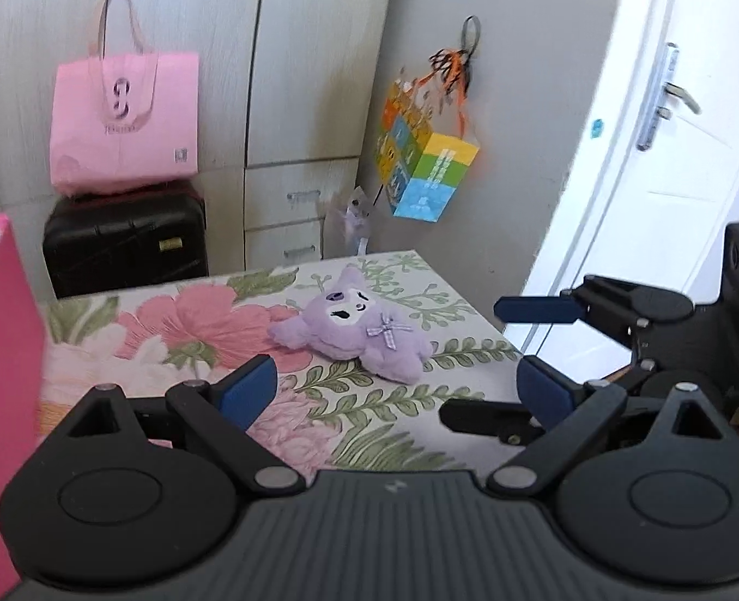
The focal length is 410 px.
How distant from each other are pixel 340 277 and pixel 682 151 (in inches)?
32.25

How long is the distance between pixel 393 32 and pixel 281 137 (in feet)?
1.36

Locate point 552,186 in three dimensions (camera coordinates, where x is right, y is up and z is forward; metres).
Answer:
(0.301, 0.185, 0.603)

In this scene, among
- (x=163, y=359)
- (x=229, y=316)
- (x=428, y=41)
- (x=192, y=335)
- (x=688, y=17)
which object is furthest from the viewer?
(x=428, y=41)

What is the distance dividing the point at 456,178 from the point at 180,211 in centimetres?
54.3

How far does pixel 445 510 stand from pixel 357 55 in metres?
1.08

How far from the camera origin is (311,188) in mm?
1109

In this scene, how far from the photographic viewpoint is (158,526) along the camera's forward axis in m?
0.05

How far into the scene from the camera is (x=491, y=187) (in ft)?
2.36

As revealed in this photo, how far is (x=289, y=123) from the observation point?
37.19 inches

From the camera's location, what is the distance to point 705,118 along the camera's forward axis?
0.62 m

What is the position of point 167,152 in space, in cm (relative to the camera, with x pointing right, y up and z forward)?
(-39.5, 27.5, 67.9)

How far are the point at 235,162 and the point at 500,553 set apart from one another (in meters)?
1.02

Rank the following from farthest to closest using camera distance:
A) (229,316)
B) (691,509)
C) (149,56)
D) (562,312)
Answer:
(149,56) → (229,316) → (562,312) → (691,509)

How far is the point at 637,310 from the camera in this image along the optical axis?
193 mm

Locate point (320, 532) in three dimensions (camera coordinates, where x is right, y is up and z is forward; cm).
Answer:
(-0.7, -3.2, 5.0)

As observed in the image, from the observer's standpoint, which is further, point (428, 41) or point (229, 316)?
point (428, 41)

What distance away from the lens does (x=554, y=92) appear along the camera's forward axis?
0.55m

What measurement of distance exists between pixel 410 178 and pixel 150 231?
1.673 ft

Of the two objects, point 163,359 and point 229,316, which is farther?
point 229,316

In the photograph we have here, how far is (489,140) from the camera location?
2.306 feet

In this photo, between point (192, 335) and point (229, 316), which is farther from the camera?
point (229, 316)

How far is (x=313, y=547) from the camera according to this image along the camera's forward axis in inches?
1.88
